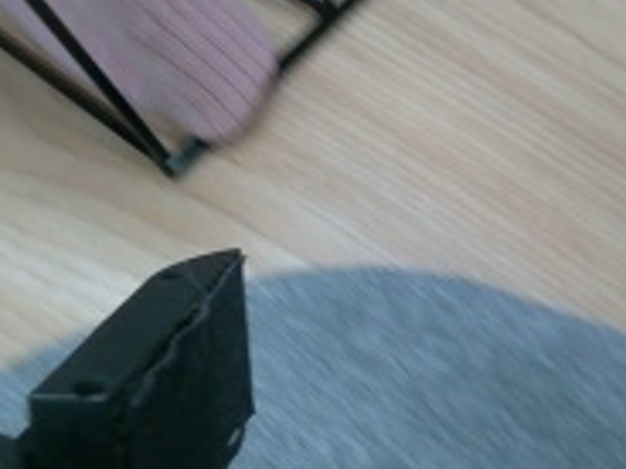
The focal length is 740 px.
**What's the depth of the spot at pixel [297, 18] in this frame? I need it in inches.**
8.5

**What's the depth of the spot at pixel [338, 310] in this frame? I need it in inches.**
6.6

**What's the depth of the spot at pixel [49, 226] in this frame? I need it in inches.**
7.8

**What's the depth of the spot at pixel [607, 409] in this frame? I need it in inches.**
5.9

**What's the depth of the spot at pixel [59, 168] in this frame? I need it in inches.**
8.0

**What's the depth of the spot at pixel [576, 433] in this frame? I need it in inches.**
5.9

